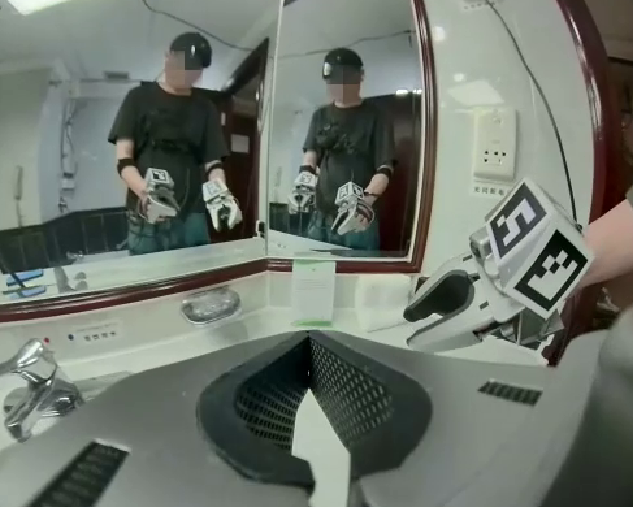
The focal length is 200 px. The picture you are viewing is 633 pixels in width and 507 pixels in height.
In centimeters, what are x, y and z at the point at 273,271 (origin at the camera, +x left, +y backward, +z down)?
(9.9, -44.5, 4.1)

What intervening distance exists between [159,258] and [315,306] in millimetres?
736

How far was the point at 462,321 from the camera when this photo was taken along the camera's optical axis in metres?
0.163

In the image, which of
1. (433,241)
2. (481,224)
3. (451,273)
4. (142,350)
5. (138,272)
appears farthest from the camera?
(138,272)

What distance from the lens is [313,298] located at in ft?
1.397

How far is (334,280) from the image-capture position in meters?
0.427

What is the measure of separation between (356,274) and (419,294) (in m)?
0.217

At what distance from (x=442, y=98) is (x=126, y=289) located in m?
0.765

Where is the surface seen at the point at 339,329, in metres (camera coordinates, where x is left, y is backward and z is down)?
(-0.052, -0.423, 0.169)

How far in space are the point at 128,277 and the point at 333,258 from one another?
0.725 meters

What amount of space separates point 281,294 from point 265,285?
0.144 ft

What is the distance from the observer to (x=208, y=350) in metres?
0.329

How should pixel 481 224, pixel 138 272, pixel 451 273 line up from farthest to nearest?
pixel 138 272 > pixel 481 224 > pixel 451 273

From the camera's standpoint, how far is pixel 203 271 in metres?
0.350

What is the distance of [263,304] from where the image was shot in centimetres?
46.6

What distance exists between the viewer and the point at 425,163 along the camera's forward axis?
39.8cm

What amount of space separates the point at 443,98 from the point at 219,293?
26.18 inches

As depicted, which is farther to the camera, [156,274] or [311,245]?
[156,274]

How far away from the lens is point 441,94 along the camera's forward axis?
333 mm

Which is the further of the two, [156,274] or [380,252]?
[156,274]

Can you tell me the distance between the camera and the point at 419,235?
451 millimetres

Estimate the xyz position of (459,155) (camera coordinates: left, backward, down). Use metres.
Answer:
(-0.324, -0.352, -0.210)

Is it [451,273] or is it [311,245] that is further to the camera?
[311,245]
